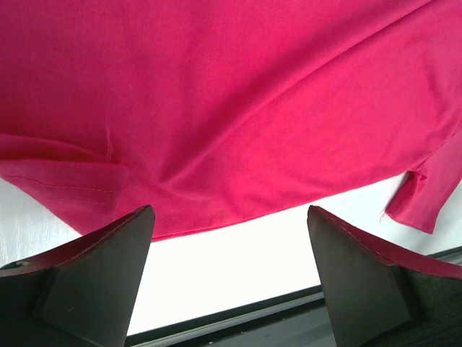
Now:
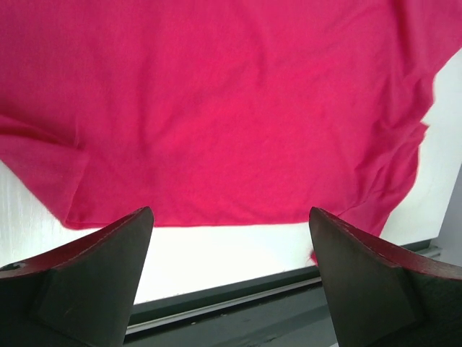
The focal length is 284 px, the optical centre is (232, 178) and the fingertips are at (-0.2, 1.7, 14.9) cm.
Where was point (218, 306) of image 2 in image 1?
[238, 320]
